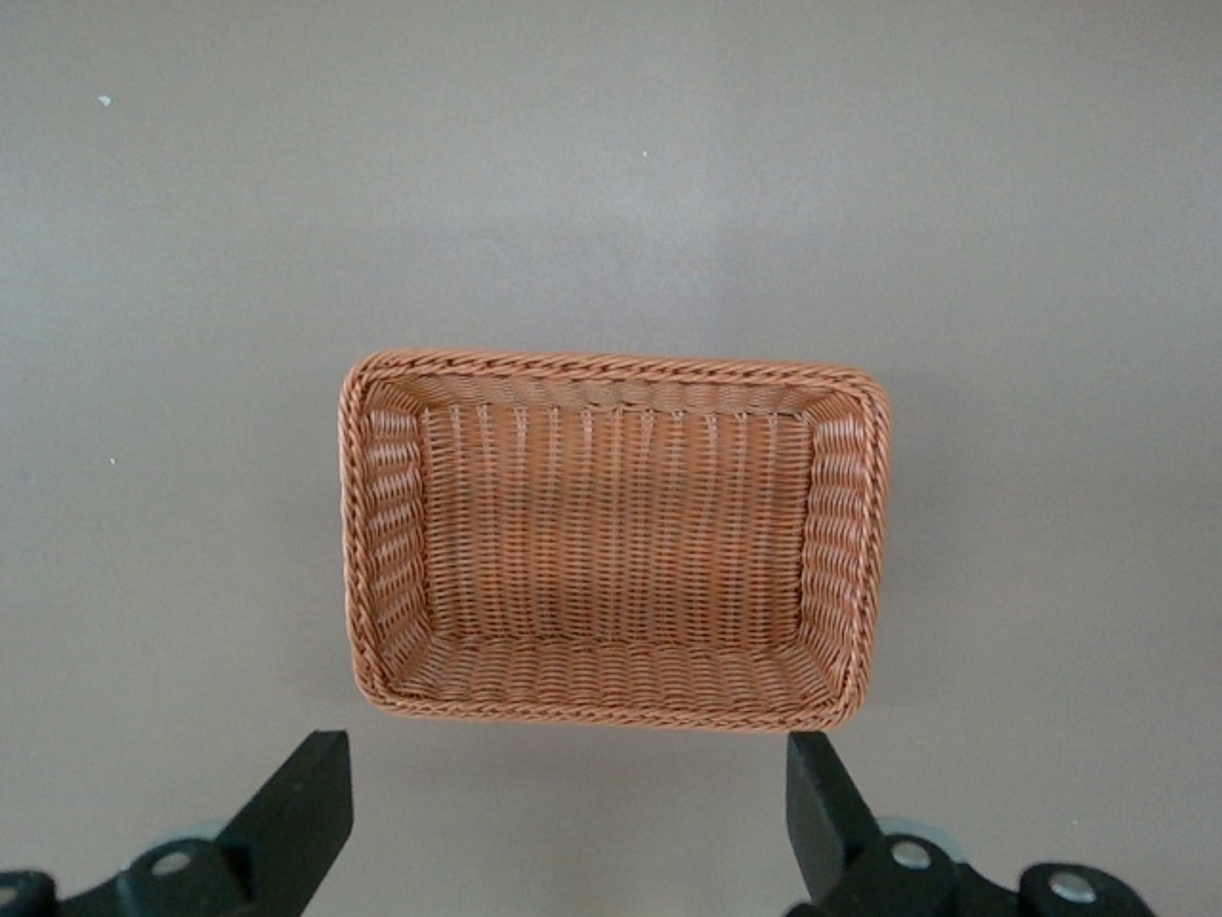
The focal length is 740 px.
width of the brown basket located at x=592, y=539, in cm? Approximately 24.1 centimeters.
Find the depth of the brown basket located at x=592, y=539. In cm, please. Approximately 53.3 centimeters.
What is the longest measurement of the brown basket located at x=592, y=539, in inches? Approximately 13.4 inches.
